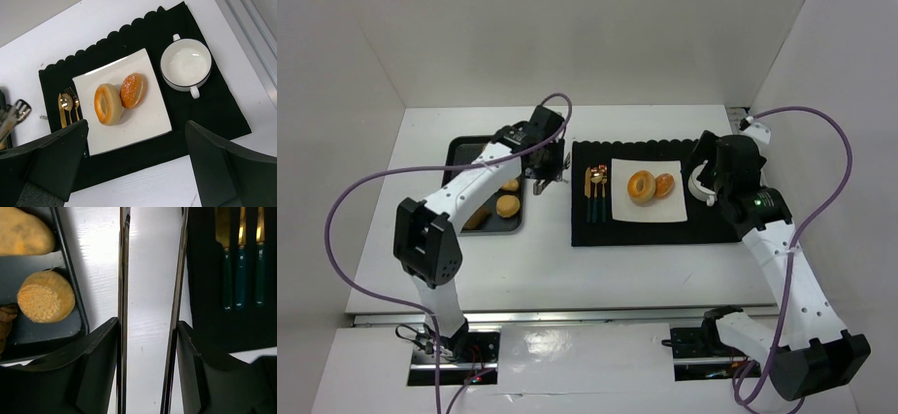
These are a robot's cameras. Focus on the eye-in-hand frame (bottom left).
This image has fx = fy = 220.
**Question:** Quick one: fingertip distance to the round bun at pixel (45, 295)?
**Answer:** 15.5cm

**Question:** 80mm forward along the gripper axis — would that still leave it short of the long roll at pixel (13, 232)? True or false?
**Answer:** true

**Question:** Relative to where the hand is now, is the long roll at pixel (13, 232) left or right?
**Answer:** left

